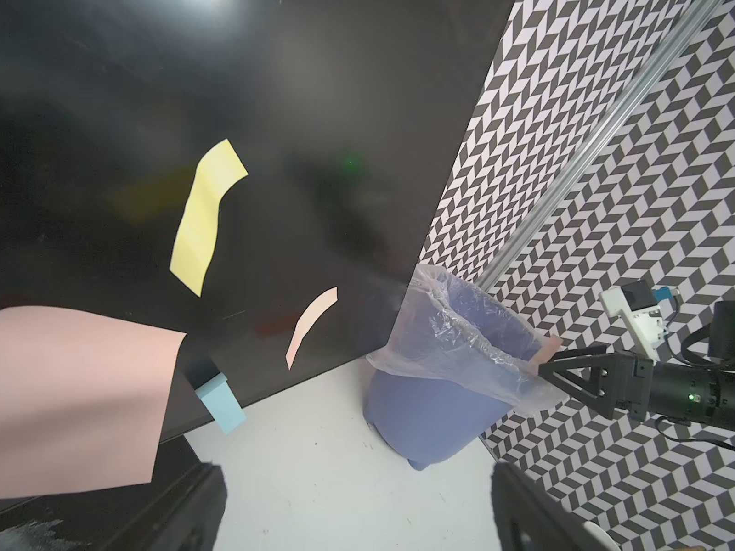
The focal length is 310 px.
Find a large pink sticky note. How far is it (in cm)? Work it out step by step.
Location: (53, 400)
Endpoints: (31, 496), (73, 310)
Apparent size = √((73 − 31)² + (496 − 310)²) = 191 px
True size ≈ 8.3 cm
Depth = focal length × true size ÷ apparent size = 310 × 8.3 ÷ 191 = 13.5 cm
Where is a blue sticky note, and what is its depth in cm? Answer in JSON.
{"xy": [220, 400], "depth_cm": 22.8}
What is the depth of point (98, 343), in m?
0.150
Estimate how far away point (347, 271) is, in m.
0.285
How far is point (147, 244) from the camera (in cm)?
14.7
